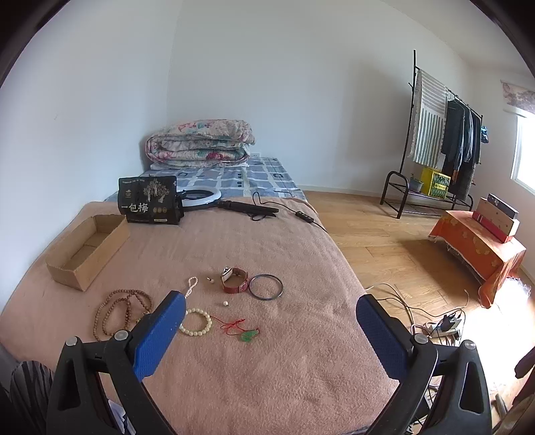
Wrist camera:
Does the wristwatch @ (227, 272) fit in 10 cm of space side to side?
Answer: yes
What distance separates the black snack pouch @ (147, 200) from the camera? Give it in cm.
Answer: 57.4
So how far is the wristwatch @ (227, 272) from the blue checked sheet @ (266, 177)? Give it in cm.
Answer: 87.7
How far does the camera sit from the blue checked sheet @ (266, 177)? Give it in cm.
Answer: 119.0
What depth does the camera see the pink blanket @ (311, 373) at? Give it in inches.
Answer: 10.0
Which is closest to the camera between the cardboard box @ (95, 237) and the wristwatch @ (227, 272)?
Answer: wristwatch
